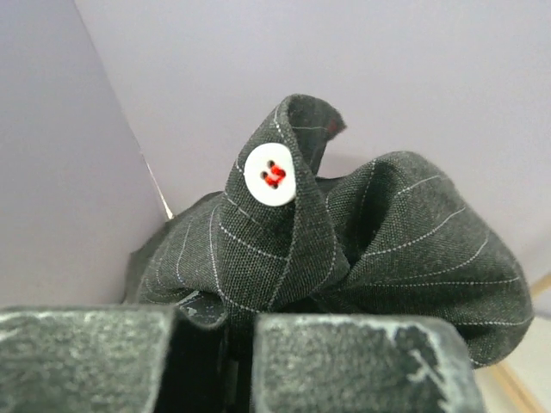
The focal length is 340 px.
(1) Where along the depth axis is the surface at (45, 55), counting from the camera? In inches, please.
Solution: Close to 15.6 in.
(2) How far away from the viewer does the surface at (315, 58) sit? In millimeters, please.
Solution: The camera is 393 mm from the surface at (315, 58).
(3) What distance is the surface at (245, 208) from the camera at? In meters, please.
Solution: 0.080 m from the camera.
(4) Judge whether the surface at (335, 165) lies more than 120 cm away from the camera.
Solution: No.
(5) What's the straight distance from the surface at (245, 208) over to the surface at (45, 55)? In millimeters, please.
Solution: Roughly 453 mm in a straight line.
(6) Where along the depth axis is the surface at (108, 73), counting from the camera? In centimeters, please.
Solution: 50.3 cm from the camera.
